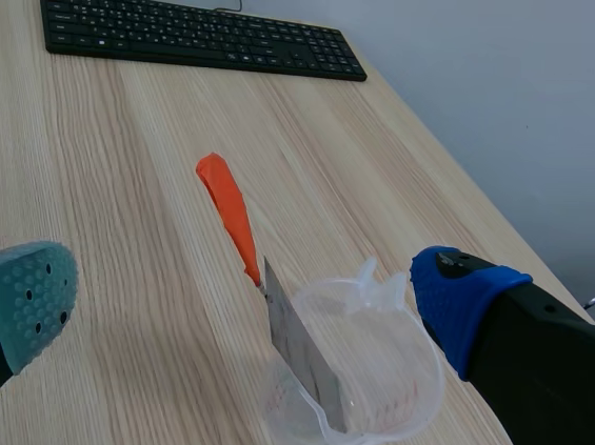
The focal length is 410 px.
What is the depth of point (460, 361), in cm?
9.5
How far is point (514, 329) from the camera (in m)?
0.078
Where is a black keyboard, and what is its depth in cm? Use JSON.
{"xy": [143, 31], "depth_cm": 47.2}
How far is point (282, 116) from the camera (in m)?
0.482
